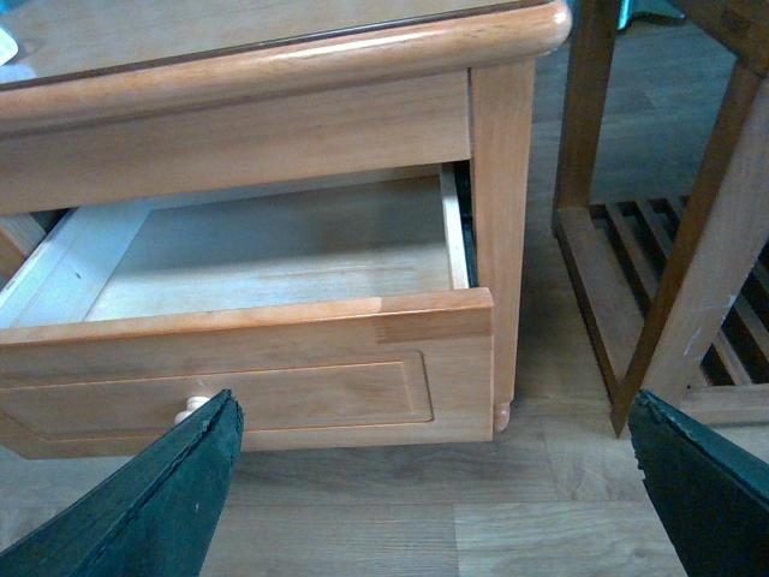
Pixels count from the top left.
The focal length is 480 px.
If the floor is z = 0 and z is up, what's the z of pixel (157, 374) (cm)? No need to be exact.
Its height is 37 centimetres.
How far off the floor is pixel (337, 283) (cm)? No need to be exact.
Its height is 30 centimetres.
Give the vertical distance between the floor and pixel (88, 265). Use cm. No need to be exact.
It's 33 centimetres up.
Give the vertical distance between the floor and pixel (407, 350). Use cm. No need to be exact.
Its height is 37 centimetres.
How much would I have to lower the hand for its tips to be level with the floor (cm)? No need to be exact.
The tips are 50 centimetres up.
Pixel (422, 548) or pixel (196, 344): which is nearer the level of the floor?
It's pixel (422, 548).
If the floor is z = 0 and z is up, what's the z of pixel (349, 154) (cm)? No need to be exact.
Its height is 42 centimetres.
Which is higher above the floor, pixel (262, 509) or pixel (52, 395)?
It's pixel (52, 395).
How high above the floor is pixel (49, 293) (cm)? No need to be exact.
It's 34 centimetres up.
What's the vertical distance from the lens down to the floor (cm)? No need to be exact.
It's 58 centimetres up.
